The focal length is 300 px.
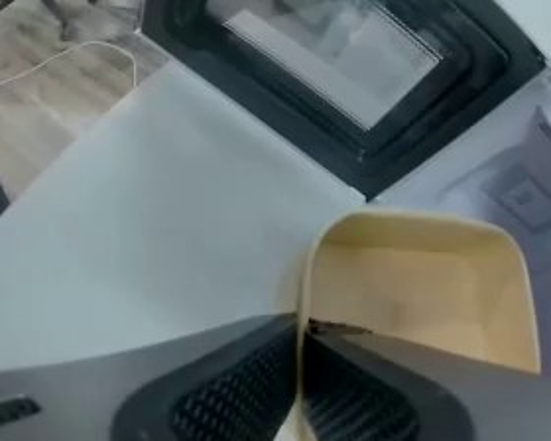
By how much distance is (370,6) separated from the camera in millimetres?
198

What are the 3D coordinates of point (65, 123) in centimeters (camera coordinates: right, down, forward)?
(-83.9, -35.3, 100.8)

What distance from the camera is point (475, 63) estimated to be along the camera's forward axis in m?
0.189

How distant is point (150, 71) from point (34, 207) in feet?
4.235

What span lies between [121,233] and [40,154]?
3.449 feet

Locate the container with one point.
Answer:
[428, 288]

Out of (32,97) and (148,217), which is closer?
(148,217)

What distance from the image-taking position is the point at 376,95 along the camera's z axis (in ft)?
0.881

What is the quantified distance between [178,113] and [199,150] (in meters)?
0.051

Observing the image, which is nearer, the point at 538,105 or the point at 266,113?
the point at 538,105

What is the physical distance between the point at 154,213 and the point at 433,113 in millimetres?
273

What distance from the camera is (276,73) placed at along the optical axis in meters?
0.295

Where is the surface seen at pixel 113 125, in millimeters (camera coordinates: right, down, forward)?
(-162, -89, 265)

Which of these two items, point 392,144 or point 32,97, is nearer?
point 392,144

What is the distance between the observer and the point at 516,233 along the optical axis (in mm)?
341

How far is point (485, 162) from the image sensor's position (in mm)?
239

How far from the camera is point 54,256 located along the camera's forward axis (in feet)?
0.687

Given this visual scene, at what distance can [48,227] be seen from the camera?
213mm
